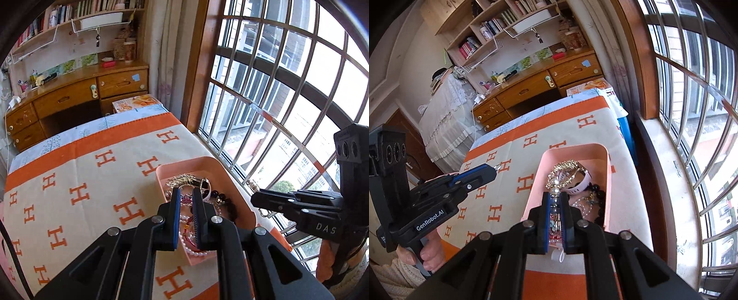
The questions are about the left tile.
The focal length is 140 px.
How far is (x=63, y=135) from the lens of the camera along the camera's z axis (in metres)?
0.335

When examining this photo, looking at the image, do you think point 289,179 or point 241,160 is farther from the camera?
point 241,160

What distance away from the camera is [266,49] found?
14.87 inches

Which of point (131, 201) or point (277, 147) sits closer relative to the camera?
point (131, 201)

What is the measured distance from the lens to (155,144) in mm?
354

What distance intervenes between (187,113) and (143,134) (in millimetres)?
534

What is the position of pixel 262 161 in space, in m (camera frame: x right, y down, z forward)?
(0.351, 0.023, 0.568)

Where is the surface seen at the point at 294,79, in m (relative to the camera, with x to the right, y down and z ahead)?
(0.388, -0.271, 0.328)

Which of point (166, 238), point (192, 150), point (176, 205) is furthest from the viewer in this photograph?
point (192, 150)

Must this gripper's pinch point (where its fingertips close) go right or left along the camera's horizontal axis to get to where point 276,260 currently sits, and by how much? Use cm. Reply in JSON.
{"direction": "right", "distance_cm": 4.6}

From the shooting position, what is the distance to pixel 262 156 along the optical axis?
561 mm

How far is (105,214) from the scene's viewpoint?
0.215 m

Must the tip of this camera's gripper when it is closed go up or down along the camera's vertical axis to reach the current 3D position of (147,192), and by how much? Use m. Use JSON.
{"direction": "down", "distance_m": 0.035}

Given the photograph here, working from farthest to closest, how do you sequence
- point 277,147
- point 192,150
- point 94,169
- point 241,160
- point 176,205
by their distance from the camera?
point 241,160 > point 277,147 > point 192,150 > point 94,169 > point 176,205

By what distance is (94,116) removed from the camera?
2.621ft

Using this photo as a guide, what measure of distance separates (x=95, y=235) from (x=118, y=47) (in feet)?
4.168

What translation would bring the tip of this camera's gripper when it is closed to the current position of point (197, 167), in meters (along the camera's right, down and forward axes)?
(0.029, -0.012, 0.165)

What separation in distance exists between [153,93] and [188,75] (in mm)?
307

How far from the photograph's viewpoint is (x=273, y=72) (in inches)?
15.09

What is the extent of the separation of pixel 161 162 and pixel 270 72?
519mm

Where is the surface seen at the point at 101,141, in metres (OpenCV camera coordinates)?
(-0.223, -0.040, 0.337)

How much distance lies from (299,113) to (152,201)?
0.527 metres

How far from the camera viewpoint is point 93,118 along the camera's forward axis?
2.657 feet

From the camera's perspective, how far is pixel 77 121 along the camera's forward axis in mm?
746

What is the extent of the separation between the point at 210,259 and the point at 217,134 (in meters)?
0.763

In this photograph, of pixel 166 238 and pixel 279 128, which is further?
pixel 279 128

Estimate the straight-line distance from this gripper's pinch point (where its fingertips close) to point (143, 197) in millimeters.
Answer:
150
